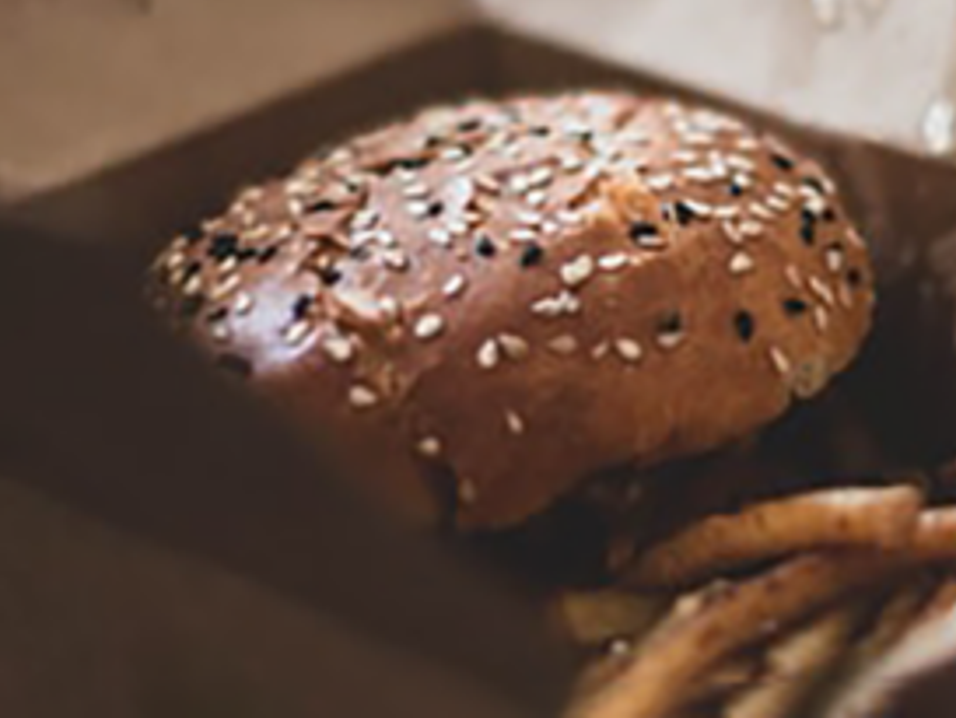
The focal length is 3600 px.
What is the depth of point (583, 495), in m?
0.52
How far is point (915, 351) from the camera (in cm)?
58.7
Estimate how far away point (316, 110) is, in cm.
61.0
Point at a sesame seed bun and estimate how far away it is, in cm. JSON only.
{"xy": [527, 295], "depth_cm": 51.9}
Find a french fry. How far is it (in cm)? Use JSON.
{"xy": [779, 534], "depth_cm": 50.4}
